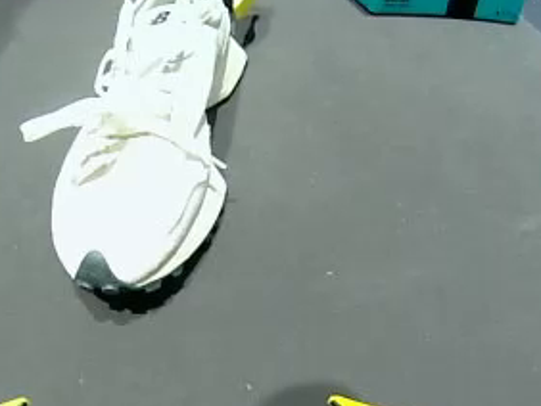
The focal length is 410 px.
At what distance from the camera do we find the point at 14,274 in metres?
0.239

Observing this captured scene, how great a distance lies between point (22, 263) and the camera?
0.245 meters

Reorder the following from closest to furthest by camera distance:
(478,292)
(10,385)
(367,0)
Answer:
1. (10,385)
2. (478,292)
3. (367,0)

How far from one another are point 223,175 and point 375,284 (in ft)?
0.437

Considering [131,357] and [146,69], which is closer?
[131,357]

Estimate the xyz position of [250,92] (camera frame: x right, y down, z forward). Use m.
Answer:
(-0.015, -0.100, 0.362)

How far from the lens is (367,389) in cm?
21.2

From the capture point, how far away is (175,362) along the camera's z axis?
0.702 ft

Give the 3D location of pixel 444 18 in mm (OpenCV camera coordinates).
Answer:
(258, -265, 502)

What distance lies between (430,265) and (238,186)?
14.7cm

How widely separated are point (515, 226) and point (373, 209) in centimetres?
12.9

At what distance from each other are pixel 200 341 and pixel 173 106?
0.142 m

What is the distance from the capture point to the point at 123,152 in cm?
22.8

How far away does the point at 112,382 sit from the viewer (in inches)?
7.99

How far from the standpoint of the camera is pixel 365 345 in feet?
0.750

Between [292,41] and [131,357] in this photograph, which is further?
[292,41]

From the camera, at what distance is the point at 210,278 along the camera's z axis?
0.248m

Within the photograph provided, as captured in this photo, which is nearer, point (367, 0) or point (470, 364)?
point (470, 364)

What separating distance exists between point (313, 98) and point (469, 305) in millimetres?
216

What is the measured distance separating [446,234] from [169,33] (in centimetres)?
24.1

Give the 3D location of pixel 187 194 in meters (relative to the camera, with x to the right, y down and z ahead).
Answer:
(-0.046, -0.005, 0.221)

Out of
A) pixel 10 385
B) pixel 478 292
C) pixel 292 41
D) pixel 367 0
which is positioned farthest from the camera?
pixel 367 0

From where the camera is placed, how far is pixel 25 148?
0.314 m
